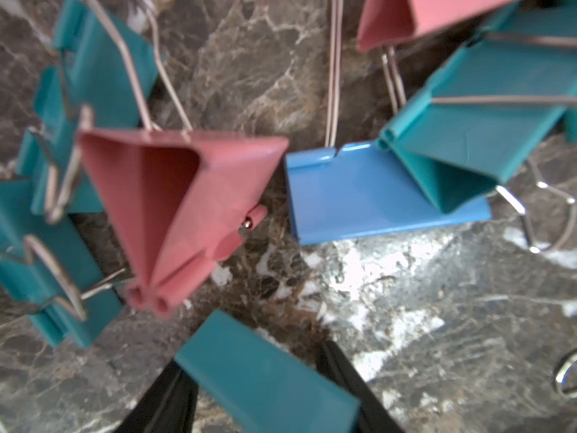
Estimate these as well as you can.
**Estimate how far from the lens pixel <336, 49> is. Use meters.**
Close to 0.074 m.

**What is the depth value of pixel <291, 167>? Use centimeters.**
Looks like 7.1 cm.

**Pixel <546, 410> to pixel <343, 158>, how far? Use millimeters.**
Looks like 137 mm.

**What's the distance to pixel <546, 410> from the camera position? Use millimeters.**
Somewhere near 116 mm.

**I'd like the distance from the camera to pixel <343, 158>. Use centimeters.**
Its depth is about 7.2 cm.

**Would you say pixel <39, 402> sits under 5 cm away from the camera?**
No.

